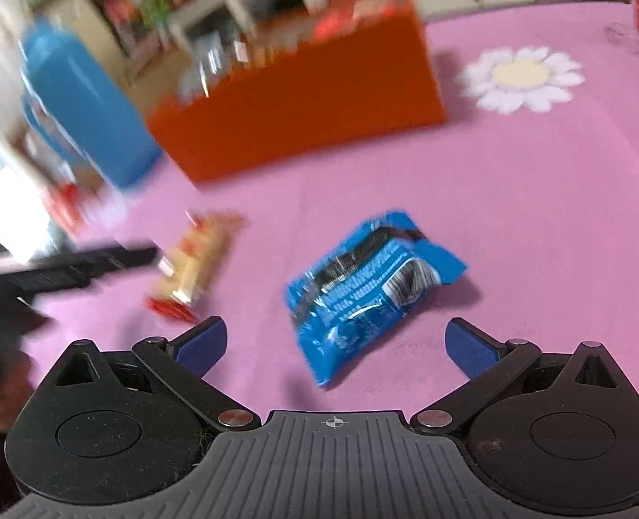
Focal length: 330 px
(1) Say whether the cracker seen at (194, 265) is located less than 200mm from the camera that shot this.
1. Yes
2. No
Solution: 2.
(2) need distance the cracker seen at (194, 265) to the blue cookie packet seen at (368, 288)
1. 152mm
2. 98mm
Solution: 1.
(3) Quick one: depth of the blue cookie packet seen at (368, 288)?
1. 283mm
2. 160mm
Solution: 2.
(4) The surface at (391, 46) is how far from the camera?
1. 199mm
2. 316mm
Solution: 1.
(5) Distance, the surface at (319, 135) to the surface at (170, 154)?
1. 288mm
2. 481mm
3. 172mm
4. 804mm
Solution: 3.
